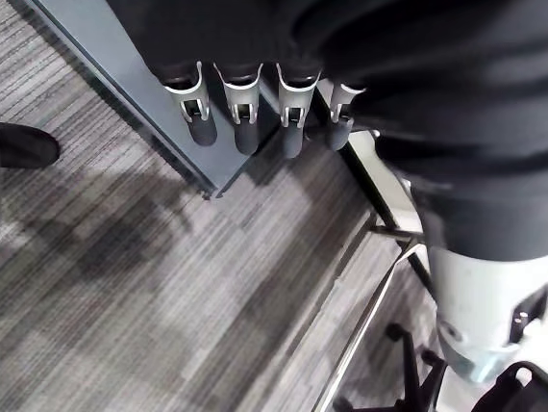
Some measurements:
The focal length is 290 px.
How far away does the surface at (498, 193) sit from the point where this was shot?
A: 6.3 cm B: 10.7 cm

A

How far away does the surface at (218, 235) sit from the point where this was shot?
A: 312.6 cm B: 144.9 cm C: 67.2 cm D: 31.2 cm

C

How far away does the surface at (404, 332) sit from the point where this was shot?
A: 94.4 cm B: 320.9 cm C: 174.1 cm

A

How far away does the surface at (306, 85) sit from the point where this was shot?
A: 23.8 cm B: 12.9 cm C: 81.2 cm D: 44.0 cm

B

How far away does the surface at (170, 135) sit from the point where this was shot?
A: 21.3 cm B: 46.6 cm C: 102.3 cm D: 224.5 cm

B

How far away does the surface at (302, 312) sit from the point where this was shot?
A: 80.0 cm B: 30.1 cm C: 49.1 cm D: 18.5 cm

A

depth from camera for the surface at (423, 171)
A: 3.7 cm B: 6.9 cm C: 1.1 cm D: 2.0 cm

B

What distance separates the surface at (302, 312) from the surface at (306, 85)?
A: 216.5 cm B: 75.9 cm C: 128.2 cm

B

